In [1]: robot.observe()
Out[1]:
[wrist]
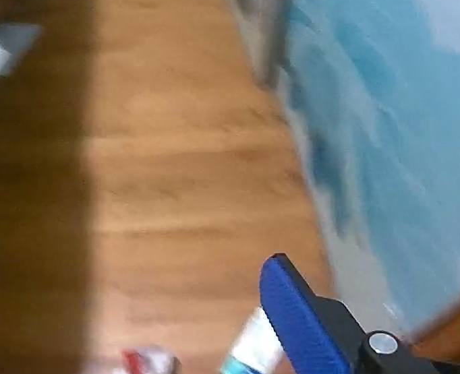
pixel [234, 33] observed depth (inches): 52.9
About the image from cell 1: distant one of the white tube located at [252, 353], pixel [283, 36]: pixel [283, 36]
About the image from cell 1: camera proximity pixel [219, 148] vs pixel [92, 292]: pixel [92, 292]
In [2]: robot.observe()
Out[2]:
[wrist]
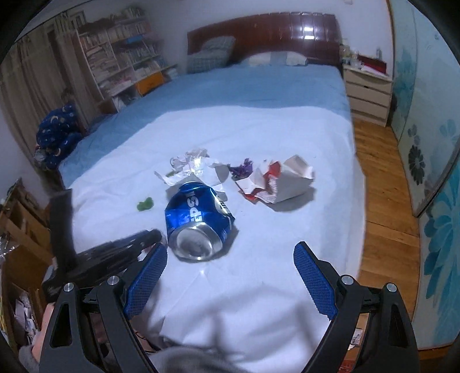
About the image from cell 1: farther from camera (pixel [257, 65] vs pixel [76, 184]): pixel [257, 65]
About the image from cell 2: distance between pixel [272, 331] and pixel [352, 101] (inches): 77.6
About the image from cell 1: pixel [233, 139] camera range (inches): 42.2
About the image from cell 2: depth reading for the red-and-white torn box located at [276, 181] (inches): 10.4
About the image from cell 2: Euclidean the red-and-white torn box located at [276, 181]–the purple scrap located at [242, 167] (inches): 4.2
